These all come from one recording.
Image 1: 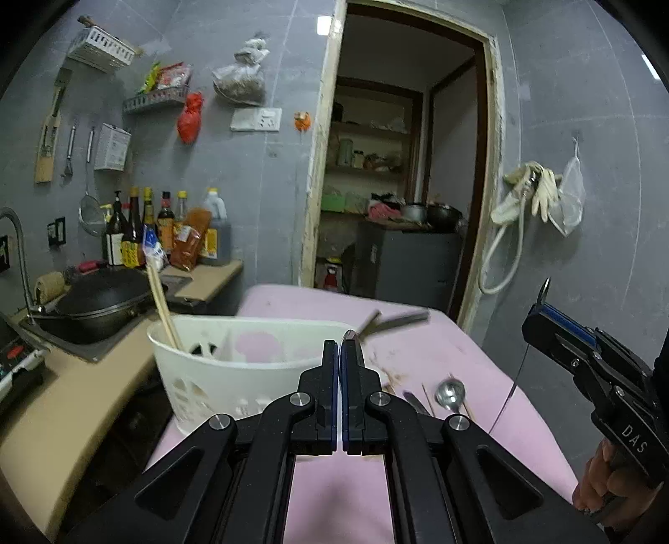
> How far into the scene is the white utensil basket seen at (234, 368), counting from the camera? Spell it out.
one hundred sixty-two millimetres
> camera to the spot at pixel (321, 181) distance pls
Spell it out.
eight hundred fifty-one millimetres
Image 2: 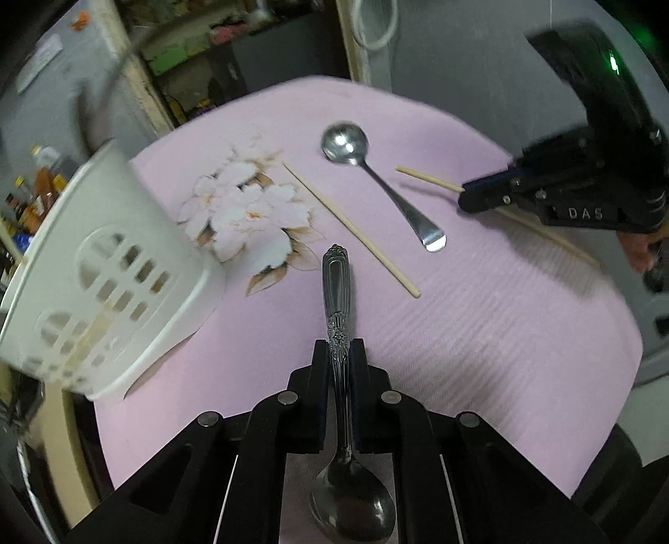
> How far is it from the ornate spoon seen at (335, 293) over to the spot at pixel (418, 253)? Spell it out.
sixty-four millimetres
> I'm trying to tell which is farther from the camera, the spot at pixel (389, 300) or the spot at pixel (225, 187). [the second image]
the spot at pixel (225, 187)
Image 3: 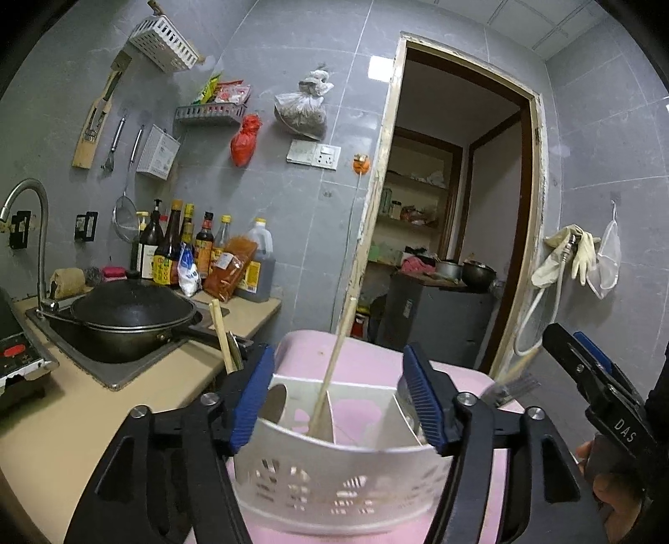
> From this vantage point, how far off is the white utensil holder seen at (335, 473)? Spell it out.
one hundred twenty millimetres
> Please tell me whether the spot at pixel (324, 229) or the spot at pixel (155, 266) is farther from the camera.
the spot at pixel (324, 229)
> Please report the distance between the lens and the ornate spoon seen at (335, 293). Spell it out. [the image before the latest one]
one hundred forty millimetres
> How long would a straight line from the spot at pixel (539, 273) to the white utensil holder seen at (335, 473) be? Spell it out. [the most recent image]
one thousand seven millimetres
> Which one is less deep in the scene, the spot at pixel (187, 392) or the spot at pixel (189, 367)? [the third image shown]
the spot at pixel (187, 392)
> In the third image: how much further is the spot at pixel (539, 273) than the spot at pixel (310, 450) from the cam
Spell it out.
six hundred thirty-two millimetres
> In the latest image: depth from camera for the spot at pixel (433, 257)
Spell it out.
two thousand twenty-six millimetres
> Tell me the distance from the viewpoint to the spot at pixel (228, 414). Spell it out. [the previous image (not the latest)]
one hundred twenty-eight millimetres
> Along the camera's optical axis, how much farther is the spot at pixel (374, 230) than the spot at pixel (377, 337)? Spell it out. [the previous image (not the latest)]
thirty-eight millimetres
